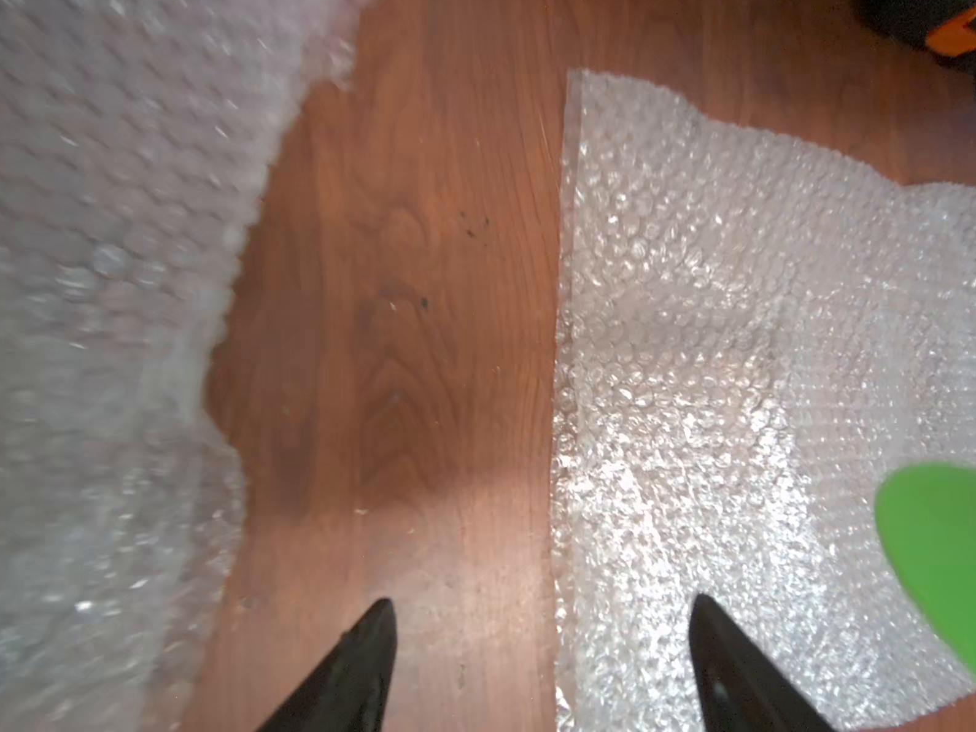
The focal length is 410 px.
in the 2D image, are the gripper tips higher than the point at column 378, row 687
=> yes
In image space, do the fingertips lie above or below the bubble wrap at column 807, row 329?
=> below
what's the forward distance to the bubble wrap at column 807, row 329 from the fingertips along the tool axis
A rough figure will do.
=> 0.14 m
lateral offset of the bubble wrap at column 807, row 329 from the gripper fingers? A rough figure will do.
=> right: 0.14 m
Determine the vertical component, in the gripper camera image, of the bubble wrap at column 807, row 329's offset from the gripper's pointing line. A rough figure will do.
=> up: 0.01 m
